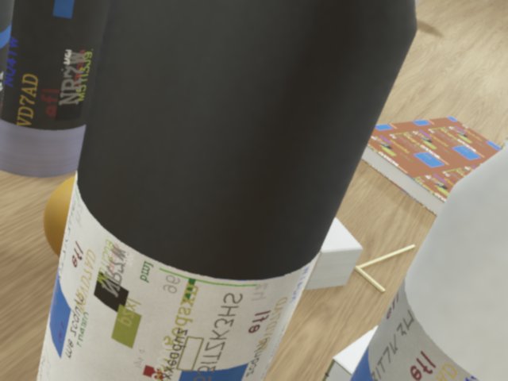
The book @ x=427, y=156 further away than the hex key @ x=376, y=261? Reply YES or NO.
YES
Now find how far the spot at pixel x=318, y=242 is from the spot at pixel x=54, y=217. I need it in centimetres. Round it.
Just about 22cm.
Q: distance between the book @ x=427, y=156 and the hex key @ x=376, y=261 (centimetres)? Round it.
21cm
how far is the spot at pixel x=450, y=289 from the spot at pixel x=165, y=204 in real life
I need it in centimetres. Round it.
I get 9cm.
